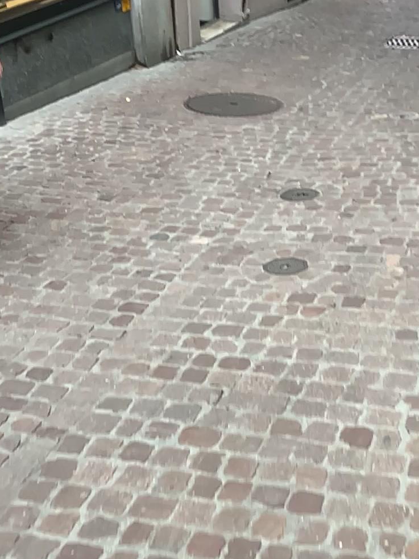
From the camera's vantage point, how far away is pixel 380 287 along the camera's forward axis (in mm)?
3531

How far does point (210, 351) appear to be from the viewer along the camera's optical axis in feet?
10.3

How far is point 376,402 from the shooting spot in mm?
2766

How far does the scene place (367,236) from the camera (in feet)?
13.2

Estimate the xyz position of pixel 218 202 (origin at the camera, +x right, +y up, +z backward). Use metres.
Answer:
(0.05, 0.38, -4.55)

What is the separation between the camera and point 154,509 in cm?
237

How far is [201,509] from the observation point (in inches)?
92.8

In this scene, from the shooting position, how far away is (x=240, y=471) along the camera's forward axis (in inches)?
98.5

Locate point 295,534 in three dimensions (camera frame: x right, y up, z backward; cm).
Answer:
(21, -64, -223)

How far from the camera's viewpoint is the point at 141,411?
2.82m

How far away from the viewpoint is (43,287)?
372 cm
